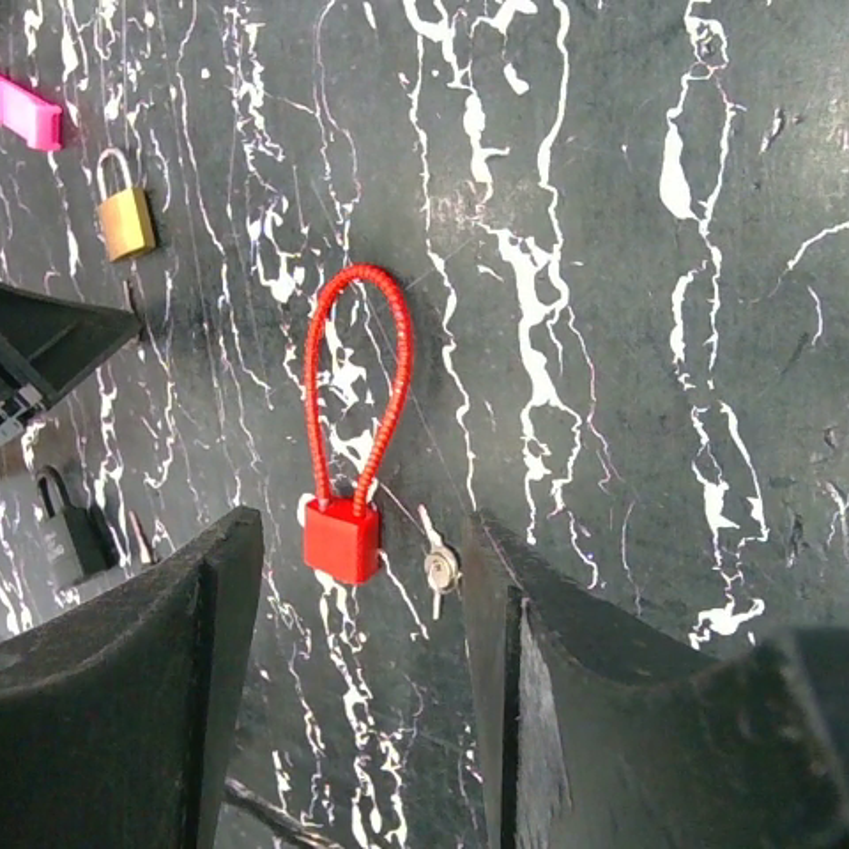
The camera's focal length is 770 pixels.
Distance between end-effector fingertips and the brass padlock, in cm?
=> 31.3 cm.
